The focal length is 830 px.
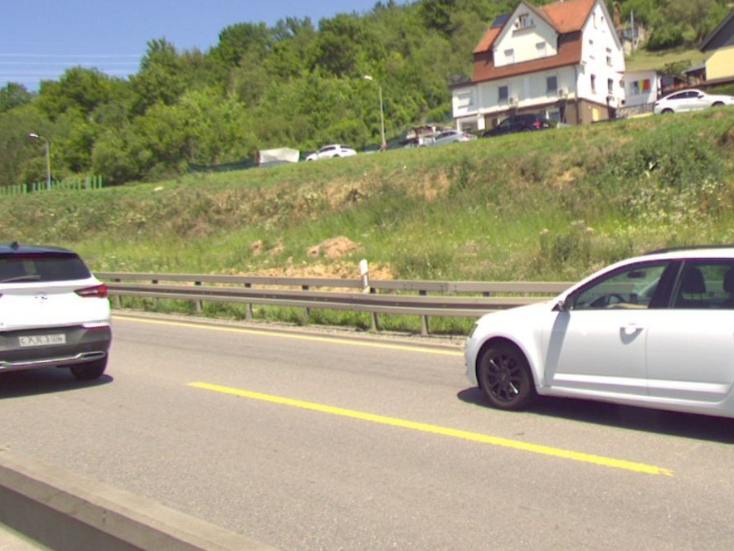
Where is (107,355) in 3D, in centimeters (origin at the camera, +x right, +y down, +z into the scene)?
(-241, 72, 830)

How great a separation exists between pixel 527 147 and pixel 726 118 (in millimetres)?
11260

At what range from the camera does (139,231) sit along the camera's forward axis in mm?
55604

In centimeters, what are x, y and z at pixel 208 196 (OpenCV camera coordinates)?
(-1021, -515, 5662)

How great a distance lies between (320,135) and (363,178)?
33.6 metres

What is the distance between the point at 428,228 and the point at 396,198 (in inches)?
266

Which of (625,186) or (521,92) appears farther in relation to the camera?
(521,92)

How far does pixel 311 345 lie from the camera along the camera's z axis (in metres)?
13.5

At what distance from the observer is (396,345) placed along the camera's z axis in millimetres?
12836

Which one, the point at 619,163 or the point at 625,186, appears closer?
the point at 625,186

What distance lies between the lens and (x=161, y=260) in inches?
1909

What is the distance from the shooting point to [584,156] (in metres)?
37.6

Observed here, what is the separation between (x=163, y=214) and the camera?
5562 centimetres

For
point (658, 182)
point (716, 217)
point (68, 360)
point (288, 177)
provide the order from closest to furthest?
point (68, 360), point (716, 217), point (658, 182), point (288, 177)

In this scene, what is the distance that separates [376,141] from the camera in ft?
261

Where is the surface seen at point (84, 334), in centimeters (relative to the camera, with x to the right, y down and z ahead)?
(-257, 51, 814)

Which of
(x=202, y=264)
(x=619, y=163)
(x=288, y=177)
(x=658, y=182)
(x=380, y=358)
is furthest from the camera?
(x=288, y=177)

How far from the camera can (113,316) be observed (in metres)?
8.37

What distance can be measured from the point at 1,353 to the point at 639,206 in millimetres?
25591

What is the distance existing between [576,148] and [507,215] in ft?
24.2

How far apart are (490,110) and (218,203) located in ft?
84.5

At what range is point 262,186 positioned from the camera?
54542mm

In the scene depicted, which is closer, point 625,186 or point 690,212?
point 690,212
